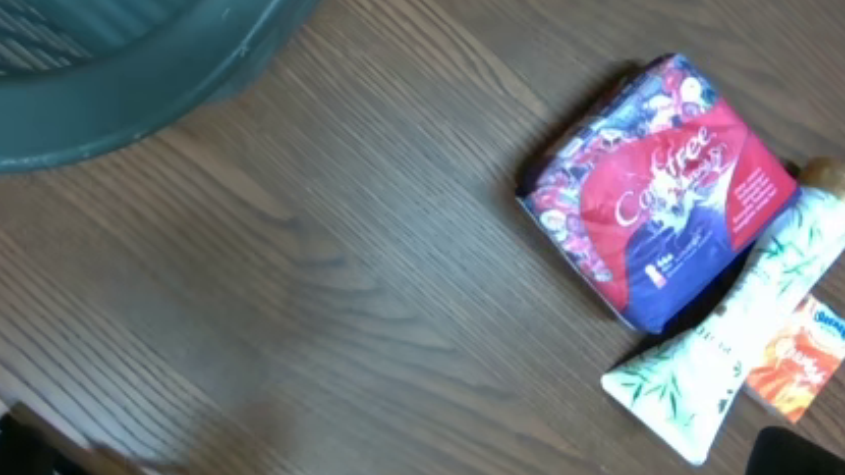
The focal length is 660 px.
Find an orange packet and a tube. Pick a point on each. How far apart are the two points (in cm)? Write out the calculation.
Orange packet: at (813, 343), depth ≈ 42.6 cm
Tube: at (677, 384), depth ≈ 40.3 cm
Gap in the image plane ≈ 10.2 cm
Depth gap = 42.6 − 40.3 = 2.3 cm
Total distance = √(gap in the image plane² + depth gap²) = √(10.2² + 2.3²) = 10.5 cm
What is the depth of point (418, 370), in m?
0.428
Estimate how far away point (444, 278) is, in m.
0.427
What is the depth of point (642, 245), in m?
0.377
